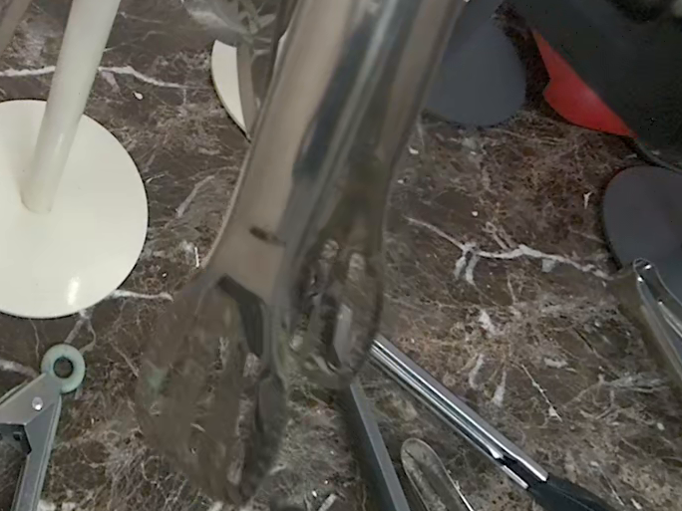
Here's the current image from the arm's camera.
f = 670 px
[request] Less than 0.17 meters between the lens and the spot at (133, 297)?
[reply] No
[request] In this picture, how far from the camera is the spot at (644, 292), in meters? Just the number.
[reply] 0.541
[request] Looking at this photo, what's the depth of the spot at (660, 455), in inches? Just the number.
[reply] 20.3
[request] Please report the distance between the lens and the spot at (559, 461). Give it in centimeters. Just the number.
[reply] 47.9
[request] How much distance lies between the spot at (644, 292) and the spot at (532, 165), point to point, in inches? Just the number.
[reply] 4.2
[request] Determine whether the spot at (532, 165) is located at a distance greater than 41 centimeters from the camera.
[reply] Yes
